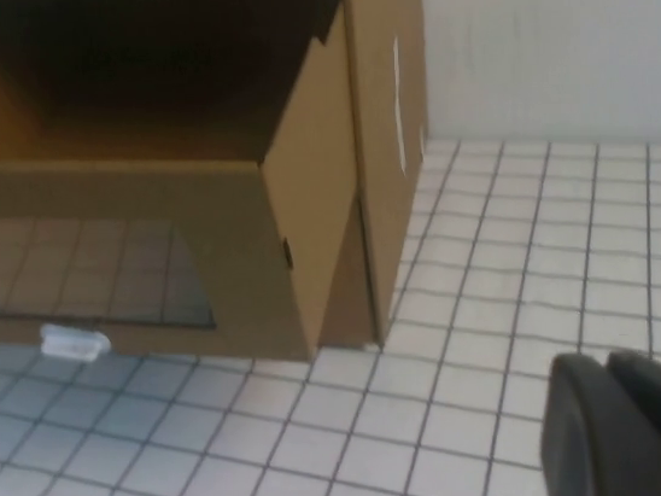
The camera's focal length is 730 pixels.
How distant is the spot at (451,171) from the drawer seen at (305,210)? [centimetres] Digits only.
43.5
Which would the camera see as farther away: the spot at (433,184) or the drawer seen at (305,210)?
spot at (433,184)
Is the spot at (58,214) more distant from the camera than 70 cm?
No.
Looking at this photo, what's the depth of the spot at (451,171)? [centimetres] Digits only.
76.1
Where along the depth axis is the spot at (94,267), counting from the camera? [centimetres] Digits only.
36.0
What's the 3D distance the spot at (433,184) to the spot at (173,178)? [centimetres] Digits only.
48.0
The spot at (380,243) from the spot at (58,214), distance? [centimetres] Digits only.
26.0
